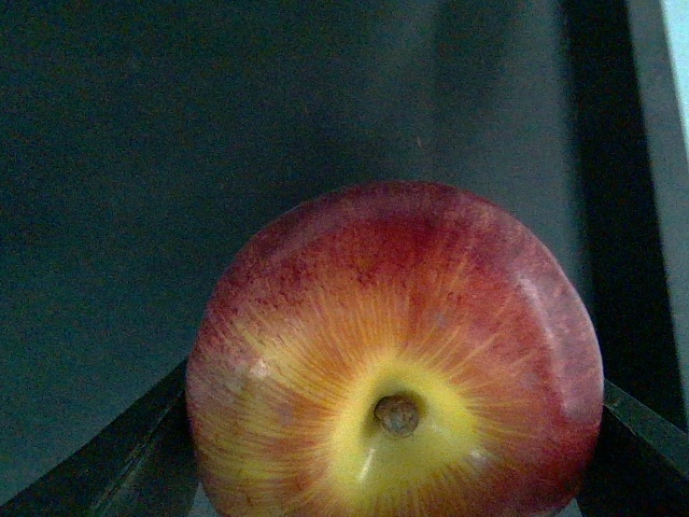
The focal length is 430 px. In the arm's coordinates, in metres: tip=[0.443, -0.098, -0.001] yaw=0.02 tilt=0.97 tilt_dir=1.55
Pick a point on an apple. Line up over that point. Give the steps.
Apple: at (395, 357)
Where the gripper would land: (378, 359)
Error right in the image ≈ -0.002 m
Error up in the image ≈ -0.008 m
Image right, in the arm's axes = (cos(yaw), sin(yaw)) = (cos(0.02), sin(0.02)) = (1.000, 0.020)
Image up, in the arm's axes = (-sin(yaw), cos(yaw)) = (-0.020, 1.000)
Move = error right × image right + error up × image up = -0.002 × (1.000, 0.020) + (-0.008) × (-0.020, 1.000) = (-0.002, -0.008) m
New position = tip + move = (0.443, -0.098) + (-0.002, -0.008) = (0.441, -0.106) m
Length of the move = √((-0.002)² + (-0.008)²) = 0.008 m
Lined up to begin with (within 0.02 m)? 0.008 < 0.02, so yes
